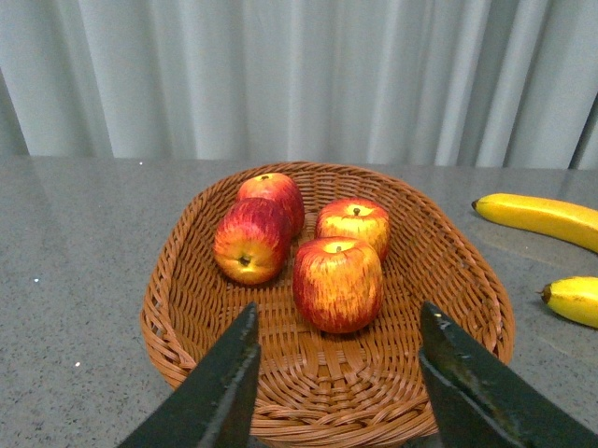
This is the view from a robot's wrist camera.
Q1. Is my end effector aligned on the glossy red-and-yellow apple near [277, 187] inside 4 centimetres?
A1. no

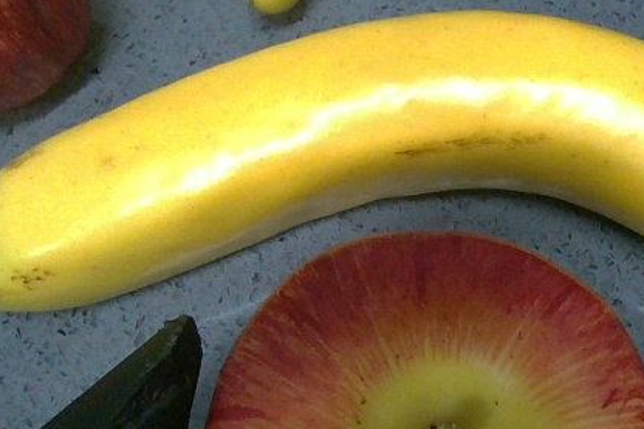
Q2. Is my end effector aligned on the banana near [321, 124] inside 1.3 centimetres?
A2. no

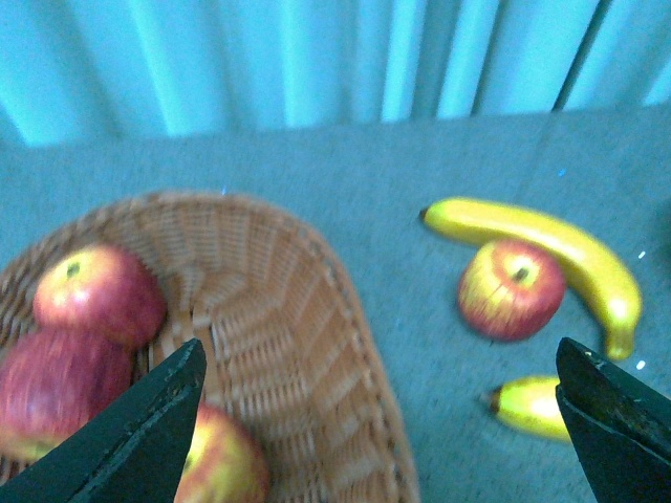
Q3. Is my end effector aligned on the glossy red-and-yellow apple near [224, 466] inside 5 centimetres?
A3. no

